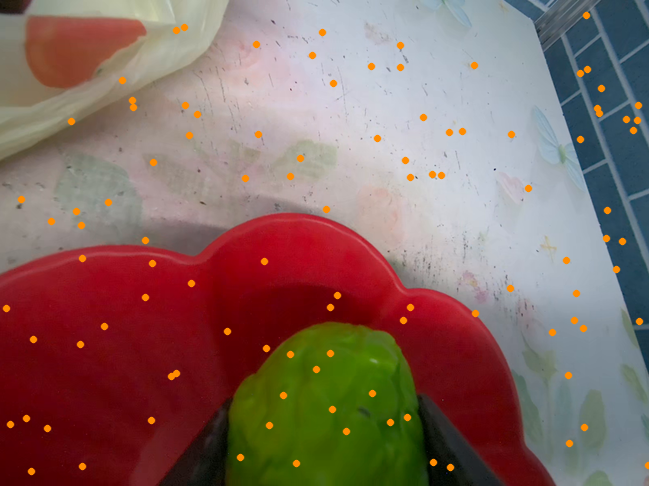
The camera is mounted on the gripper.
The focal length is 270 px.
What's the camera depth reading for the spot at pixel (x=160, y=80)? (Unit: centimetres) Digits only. 16.4
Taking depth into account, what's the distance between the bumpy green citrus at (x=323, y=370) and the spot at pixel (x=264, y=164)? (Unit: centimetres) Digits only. 13.7
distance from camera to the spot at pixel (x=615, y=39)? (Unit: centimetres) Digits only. 42.1
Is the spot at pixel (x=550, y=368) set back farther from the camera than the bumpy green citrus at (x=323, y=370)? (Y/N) Y
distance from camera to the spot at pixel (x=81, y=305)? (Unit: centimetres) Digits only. 8.5
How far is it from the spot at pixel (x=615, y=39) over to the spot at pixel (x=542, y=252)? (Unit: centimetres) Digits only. 39.3
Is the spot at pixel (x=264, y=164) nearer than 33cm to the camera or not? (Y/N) Y
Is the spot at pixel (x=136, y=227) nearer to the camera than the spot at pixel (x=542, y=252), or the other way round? spot at pixel (x=136, y=227)
